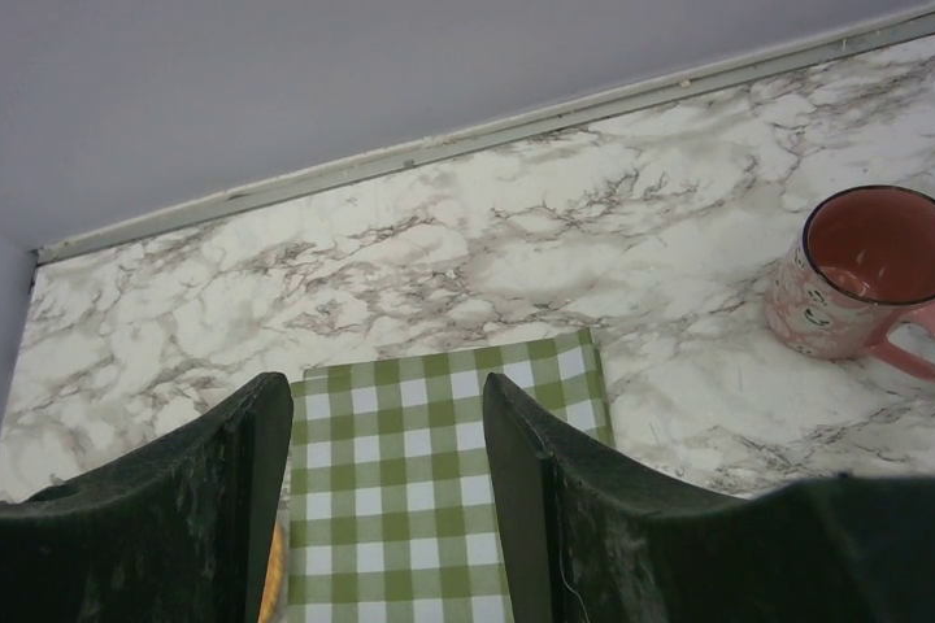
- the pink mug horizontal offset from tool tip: right: 35.3 centimetres
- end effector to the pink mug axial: 19.4 centimetres
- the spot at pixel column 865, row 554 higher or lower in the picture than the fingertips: lower
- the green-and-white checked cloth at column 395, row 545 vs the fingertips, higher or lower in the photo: lower
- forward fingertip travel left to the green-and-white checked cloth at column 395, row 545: 8.1 centimetres
